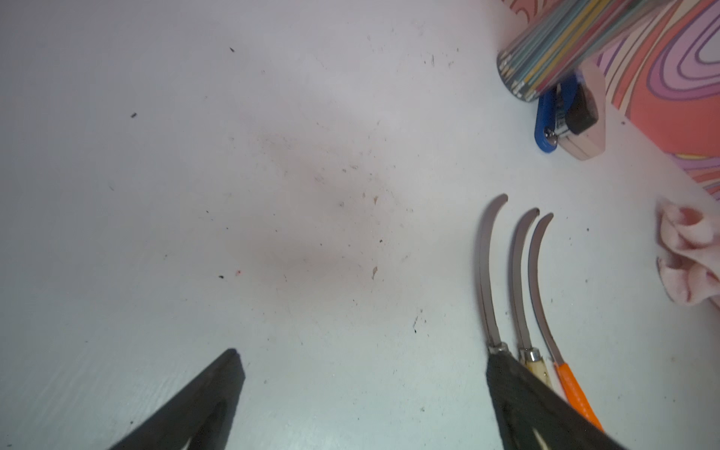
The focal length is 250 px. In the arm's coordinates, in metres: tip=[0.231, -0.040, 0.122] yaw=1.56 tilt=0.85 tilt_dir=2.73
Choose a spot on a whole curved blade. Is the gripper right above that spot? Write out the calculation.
Whole curved blade: pixel (528, 218)
Where the gripper would land: (303, 332)
Offset right in the image ≈ 0.265 m
Offset up in the image ≈ 0.112 m
Image right, in the arm's axes = (cos(yaw), sin(yaw)) = (cos(1.56), sin(1.56)) = (0.011, 1.000)
Image up, in the arm's axes = (-sin(yaw), cos(yaw)) = (-1.000, 0.011)
Move = offset right × image right + offset up × image up = 0.265 × (0.011, 1.000) + 0.112 × (-1.000, 0.011) = (-0.109, 0.266) m
New position = tip + move = (0.231, -0.040) + (-0.109, 0.266) = (0.122, 0.226) m
Length of the move = √((-0.109)² + 0.266²) = 0.287 m
Lined up (within 0.02 m)? 0.287 ≥ 0.02, so no
